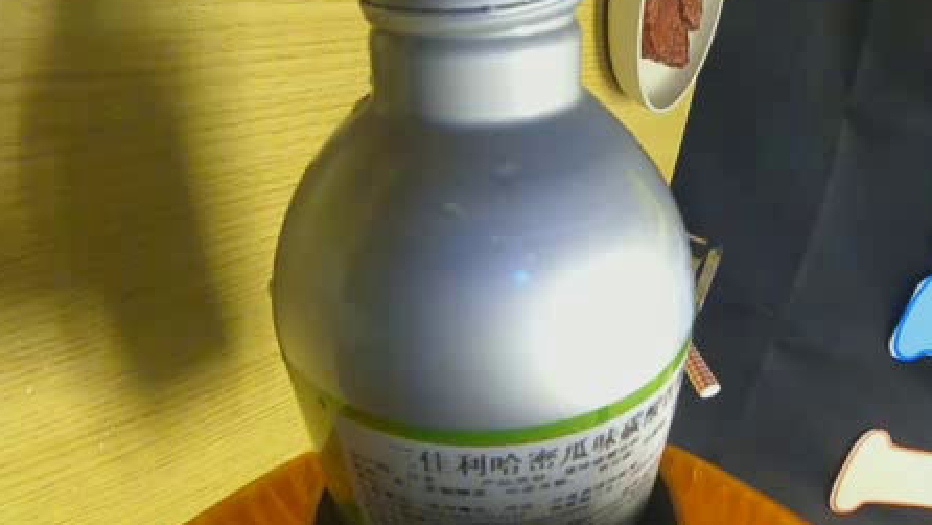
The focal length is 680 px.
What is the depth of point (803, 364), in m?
0.732
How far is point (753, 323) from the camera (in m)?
0.757
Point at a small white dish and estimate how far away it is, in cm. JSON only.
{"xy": [642, 82], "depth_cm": 47.4}
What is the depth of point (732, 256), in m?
0.758
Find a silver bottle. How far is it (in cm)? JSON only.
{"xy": [483, 270], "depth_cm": 7.4}
